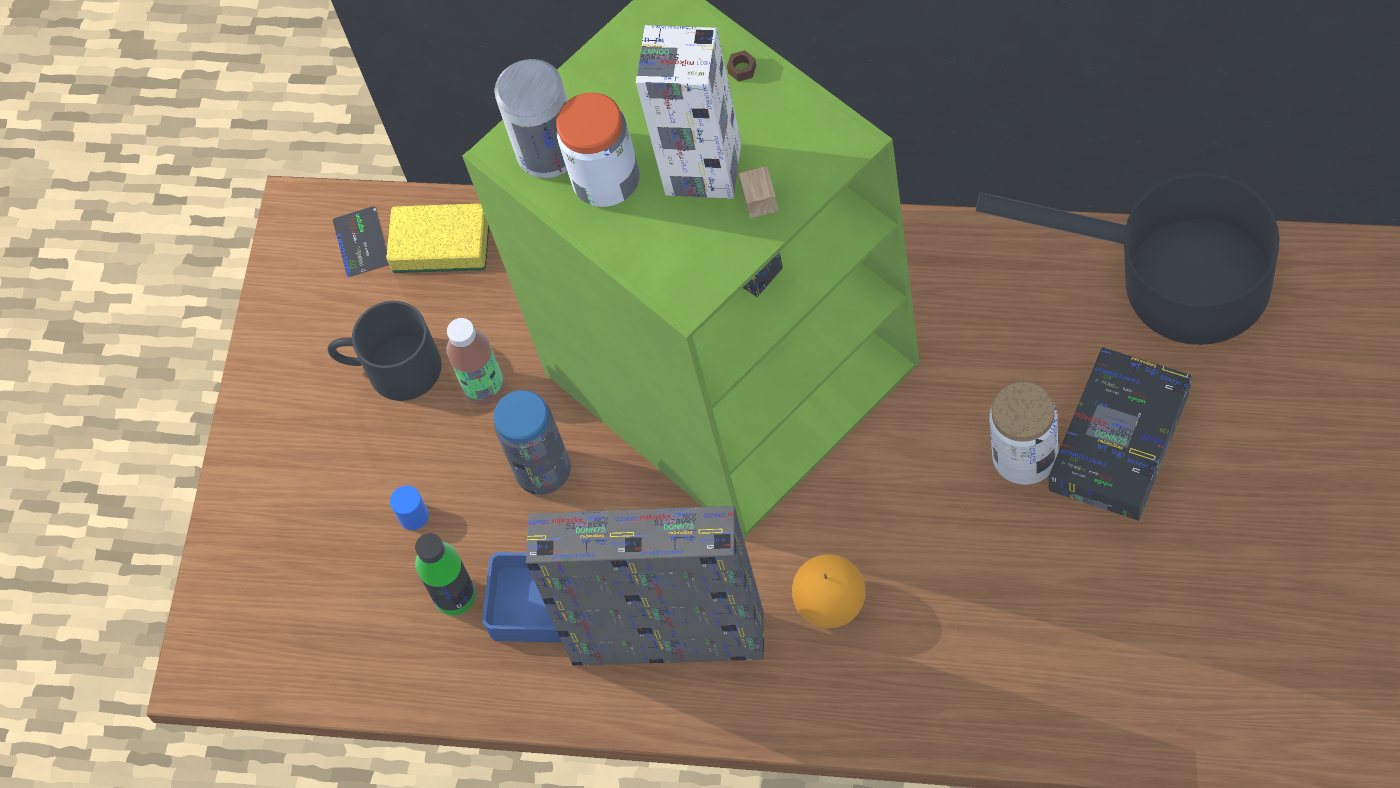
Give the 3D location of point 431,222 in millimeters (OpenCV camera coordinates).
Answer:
(-318, -203, 3315)

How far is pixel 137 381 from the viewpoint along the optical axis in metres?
4.197

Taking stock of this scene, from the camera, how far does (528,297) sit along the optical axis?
9.965 feet

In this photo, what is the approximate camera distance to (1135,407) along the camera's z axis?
308.5cm

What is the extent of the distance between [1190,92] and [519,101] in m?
1.218

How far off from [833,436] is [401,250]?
0.568 metres

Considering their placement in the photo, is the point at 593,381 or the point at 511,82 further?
the point at 593,381

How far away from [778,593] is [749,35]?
2.072 ft

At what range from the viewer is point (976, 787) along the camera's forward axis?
297.8 cm

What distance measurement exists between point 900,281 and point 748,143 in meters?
0.316

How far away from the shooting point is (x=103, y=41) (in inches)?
176.84

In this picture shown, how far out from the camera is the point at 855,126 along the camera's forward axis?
2774 mm

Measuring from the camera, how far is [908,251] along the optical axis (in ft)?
10.675

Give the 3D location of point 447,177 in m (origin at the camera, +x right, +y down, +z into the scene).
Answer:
(-0.364, -0.312, 4.038)

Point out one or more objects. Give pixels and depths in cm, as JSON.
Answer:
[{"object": "pot", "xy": [1182, 253], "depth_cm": 320.3}]

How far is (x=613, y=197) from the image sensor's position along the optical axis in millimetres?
2749

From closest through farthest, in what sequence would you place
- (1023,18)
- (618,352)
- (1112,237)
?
(618,352) → (1112,237) → (1023,18)
